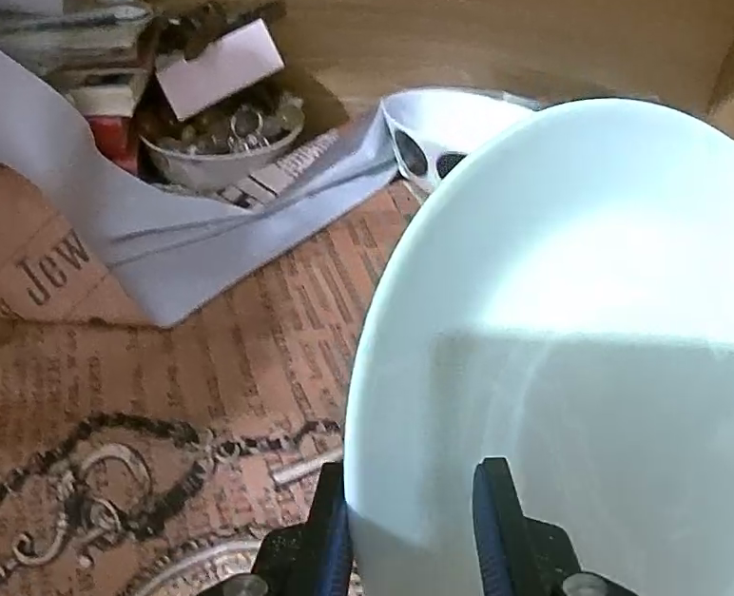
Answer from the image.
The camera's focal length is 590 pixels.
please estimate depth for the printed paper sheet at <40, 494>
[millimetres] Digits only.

189

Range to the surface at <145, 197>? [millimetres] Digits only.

311

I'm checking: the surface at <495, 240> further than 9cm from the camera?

Yes.

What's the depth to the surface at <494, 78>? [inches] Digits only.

17.6

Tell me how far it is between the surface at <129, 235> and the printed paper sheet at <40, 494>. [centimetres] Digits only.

15.4

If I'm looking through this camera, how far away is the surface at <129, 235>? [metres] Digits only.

0.299

